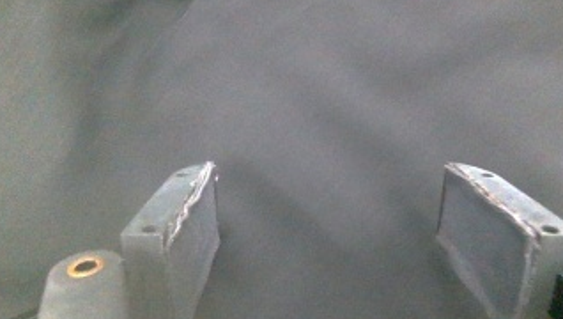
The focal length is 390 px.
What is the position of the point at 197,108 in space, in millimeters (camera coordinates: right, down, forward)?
(-43, -26, 199)

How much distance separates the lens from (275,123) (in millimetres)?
185

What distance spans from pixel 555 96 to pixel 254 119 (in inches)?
5.42

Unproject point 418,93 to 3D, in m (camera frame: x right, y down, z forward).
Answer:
(0.065, -0.031, 0.180)

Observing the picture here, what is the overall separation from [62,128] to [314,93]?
0.131 m

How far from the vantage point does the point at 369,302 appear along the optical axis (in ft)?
0.457

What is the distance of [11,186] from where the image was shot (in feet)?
0.621

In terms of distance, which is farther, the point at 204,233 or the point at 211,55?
the point at 211,55

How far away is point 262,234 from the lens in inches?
6.27

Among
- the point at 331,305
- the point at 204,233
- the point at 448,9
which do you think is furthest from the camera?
the point at 448,9

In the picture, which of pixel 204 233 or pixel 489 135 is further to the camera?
pixel 489 135

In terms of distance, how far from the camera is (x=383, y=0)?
20.5cm

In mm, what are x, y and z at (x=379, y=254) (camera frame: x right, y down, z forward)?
(38, 37, 147)

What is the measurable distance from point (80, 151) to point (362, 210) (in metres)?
0.142

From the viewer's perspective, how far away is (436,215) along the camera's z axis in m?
0.148

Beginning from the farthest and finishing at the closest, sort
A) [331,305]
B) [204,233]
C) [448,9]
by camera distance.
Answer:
[448,9]
[331,305]
[204,233]

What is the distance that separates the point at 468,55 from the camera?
7.21 inches

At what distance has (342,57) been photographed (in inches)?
7.73

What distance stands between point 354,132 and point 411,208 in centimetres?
4.3

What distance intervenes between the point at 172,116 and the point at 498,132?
6.10 inches

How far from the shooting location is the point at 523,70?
6.93 inches

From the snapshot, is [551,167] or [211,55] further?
[211,55]

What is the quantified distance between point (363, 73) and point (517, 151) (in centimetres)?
7.7
